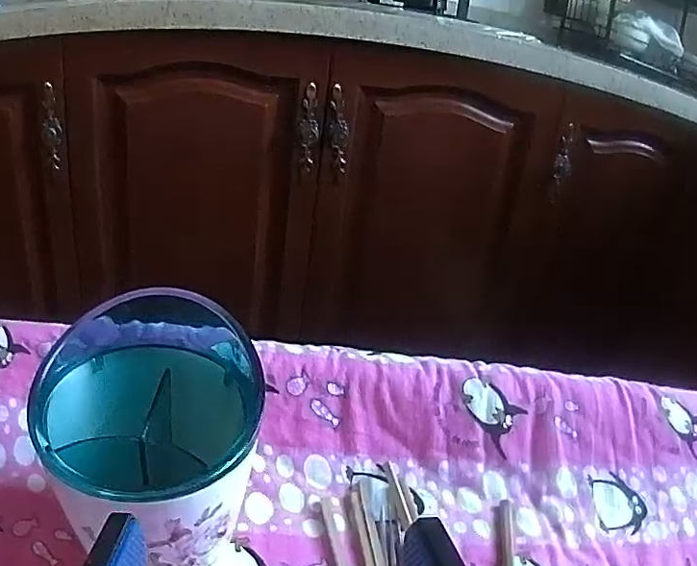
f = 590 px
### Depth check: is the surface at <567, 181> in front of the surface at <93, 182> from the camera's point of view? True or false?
False

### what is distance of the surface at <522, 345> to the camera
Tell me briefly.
Somewhere near 47.6 in.

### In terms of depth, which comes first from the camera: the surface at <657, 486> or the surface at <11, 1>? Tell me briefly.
Should be the surface at <657, 486>.

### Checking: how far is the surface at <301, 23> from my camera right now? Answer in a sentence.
It's about 31.9 in away.

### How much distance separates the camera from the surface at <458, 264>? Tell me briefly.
Somewhere near 42.6 in.

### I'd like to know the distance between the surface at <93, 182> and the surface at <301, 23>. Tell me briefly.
16.1 in or so.

